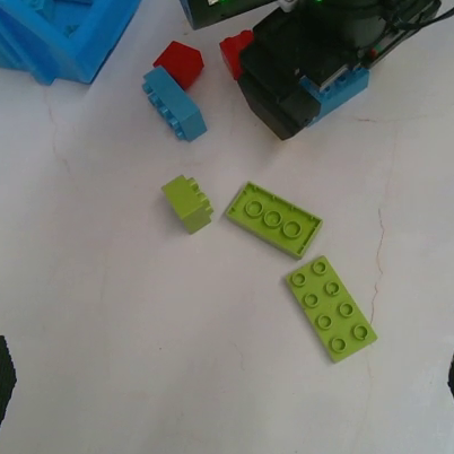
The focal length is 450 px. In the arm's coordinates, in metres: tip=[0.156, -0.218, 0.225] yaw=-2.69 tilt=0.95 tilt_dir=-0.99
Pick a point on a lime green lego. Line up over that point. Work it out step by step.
Lime green lego: at (341, 326)
Spot straight below the gripper: (289, 404)
Gap right in the picture ≈ 0.037 m
Gap up in the picture ≈ 0.044 m
Picture right, in the arm's axes = (cos(yaw), sin(yaw)) = (cos(-2.69), sin(-2.69)) = (-0.900, -0.436)
Picture up, in the arm's axes = (-sin(yaw), cos(yaw)) = (0.436, -0.900)
Move = gap right × picture right + gap up × picture up = 0.037 × (-0.900, -0.436) + 0.044 × (0.436, -0.900) = (-0.014, -0.056) m
Target = tip + move = (0.156, -0.218) + (-0.014, -0.056) = (0.142, -0.274) m
Length of the move = √((-0.014)² + (-0.056)²) = 0.058 m
Lined up before moving (within 0.02 m)? 0.058 ≥ 0.02, so no
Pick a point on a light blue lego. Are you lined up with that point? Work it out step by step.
Light blue lego: at (179, 110)
Spot straight below the gripper: (289, 404)
Gap right in the picture ≈ -0.069 m
Gap up in the picture ≈ 0.213 m
Picture right, in the arm's axes = (cos(yaw), sin(yaw)) = (cos(-2.69), sin(-2.69)) = (-0.900, -0.436)
Picture up, in the arm's axes = (-sin(yaw), cos(yaw)) = (0.436, -0.900)
Move = gap right × picture right + gap up × picture up = -0.069 × (-0.900, -0.436) + 0.213 × (0.436, -0.900) = (0.155, -0.162) m
Target = tip + move = (0.156, -0.218) + (0.155, -0.162) = (0.311, -0.380) m
Length of the move = √(0.155² + (-0.162)²) = 0.224 m
Lined up (within 0.02 m)? 0.224 ≥ 0.02, so no
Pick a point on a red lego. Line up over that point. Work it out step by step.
Red lego: at (183, 63)
Spot straight below the gripper: (289, 404)
Gap right in the picture ≈ -0.069 m
Gap up in the picture ≈ 0.269 m
Picture right, in the arm's axes = (cos(yaw), sin(yaw)) = (cos(-2.69), sin(-2.69)) = (-0.900, -0.436)
Picture up, in the arm's axes = (-sin(yaw), cos(yaw)) = (0.436, -0.900)
Move = gap right × picture right + gap up × picture up = -0.069 × (-0.900, -0.436) + 0.269 × (0.436, -0.900) = (0.179, -0.212) m
Target = tip + move = (0.156, -0.218) + (0.179, -0.212) = (0.335, -0.430) m
Length of the move = √(0.179² + (-0.212)²) = 0.277 m
Lined up before moving (within 0.02 m)? 0.277 ≥ 0.02, so no
